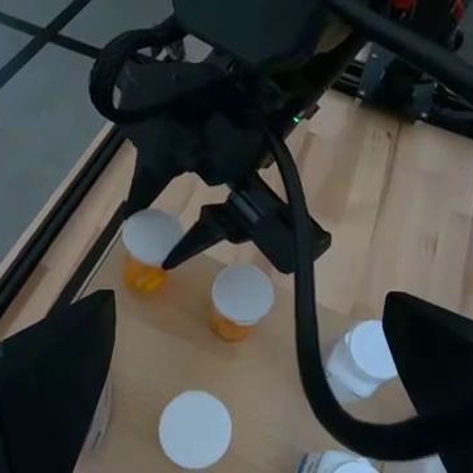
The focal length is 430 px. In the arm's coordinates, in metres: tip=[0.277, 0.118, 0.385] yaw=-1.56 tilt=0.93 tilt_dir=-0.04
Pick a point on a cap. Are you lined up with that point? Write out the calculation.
Cap: pixel (195, 425)
Going straight down, the gripper lands at: (214, 433)
Gap right in the picture ≈ -0.012 m
Gap up in the picture ≈ 0.004 m
Picture right, in the arm's axes = (cos(yaw), sin(yaw)) = (cos(-1.56), sin(-1.56)) = (0.011, -1.000)
Picture up, in the arm's axes = (-sin(yaw), cos(yaw)) = (1.000, 0.011)
Move = gap right * picture right + gap up * picture up = -0.012 * (0.011, -1.000) + 0.004 * (1.000, 0.011) = (0.004, 0.012) m
New position = tip + move = (0.277, 0.118) + (0.004, 0.012) = (0.281, 0.130) m
Length of the move = sqrt(0.004^2 + 0.012^2) = 0.013 m
Lined up (within 0.02 m)? 0.013 < 0.02, so yes
